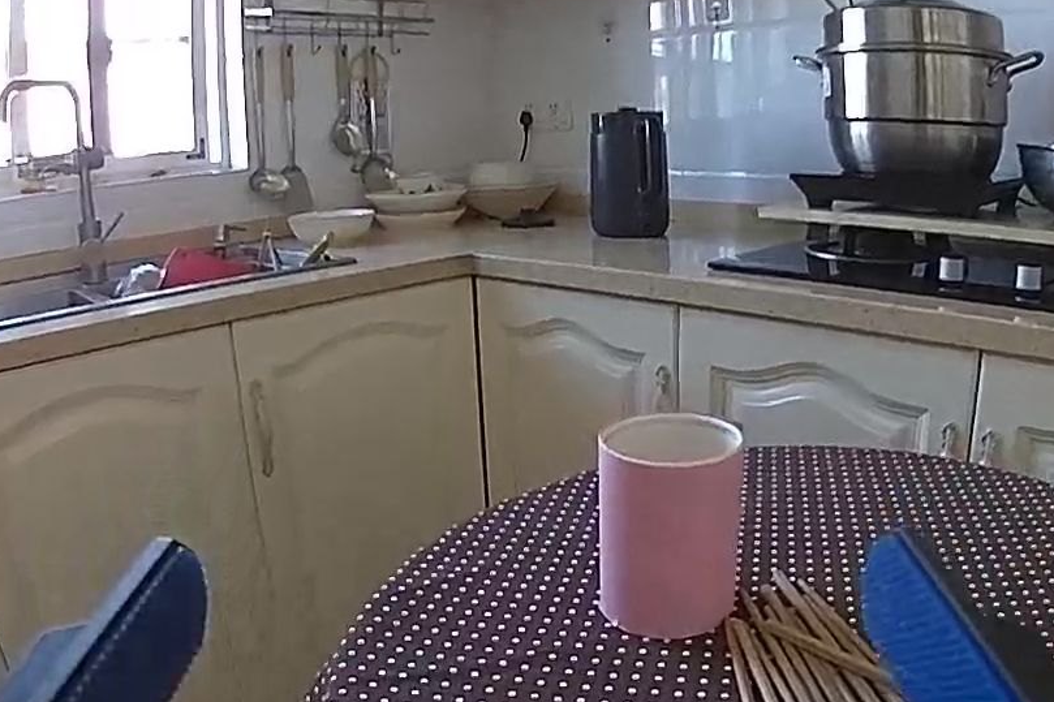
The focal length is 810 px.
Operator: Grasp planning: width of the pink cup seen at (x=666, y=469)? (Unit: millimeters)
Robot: 76mm
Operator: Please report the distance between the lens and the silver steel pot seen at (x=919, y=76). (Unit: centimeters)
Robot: 94.4cm
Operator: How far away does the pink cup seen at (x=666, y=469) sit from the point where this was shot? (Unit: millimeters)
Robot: 402mm
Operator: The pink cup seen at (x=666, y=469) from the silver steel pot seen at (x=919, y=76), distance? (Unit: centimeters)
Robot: 80.6cm
